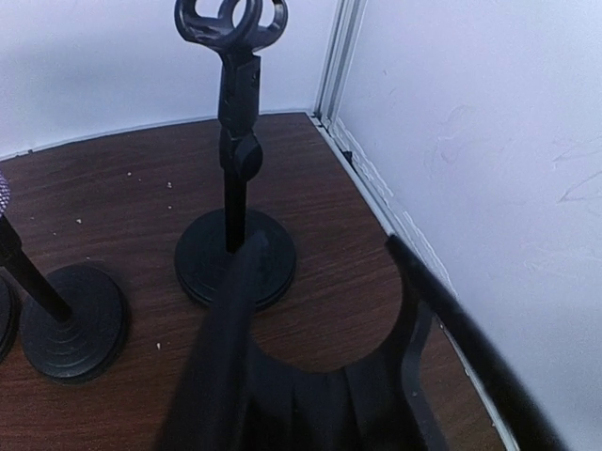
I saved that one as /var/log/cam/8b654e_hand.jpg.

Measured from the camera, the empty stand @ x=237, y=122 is 16.8 cm away.
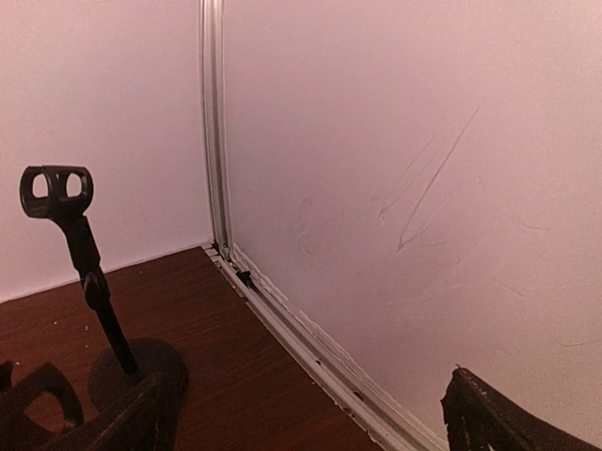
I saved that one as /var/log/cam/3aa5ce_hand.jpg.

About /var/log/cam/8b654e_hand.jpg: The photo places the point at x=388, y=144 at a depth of 42.3 cm.
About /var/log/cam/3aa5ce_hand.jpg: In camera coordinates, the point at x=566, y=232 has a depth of 14.4 cm.
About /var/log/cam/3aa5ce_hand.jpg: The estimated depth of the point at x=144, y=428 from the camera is 6.9 cm.
